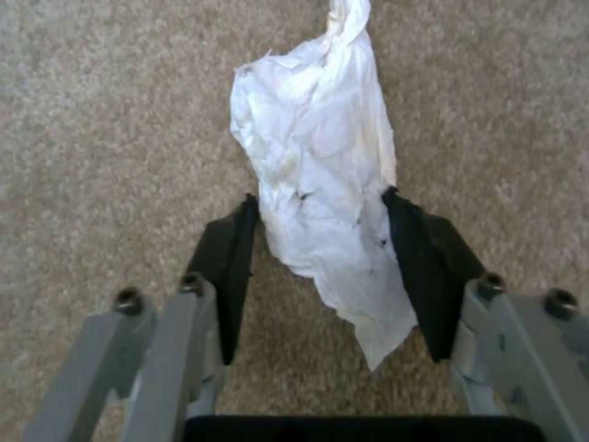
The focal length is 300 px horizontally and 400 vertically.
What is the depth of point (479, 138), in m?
0.127
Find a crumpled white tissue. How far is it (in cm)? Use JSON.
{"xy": [319, 177], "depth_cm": 11.2}
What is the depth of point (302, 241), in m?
0.113
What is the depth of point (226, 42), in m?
0.150
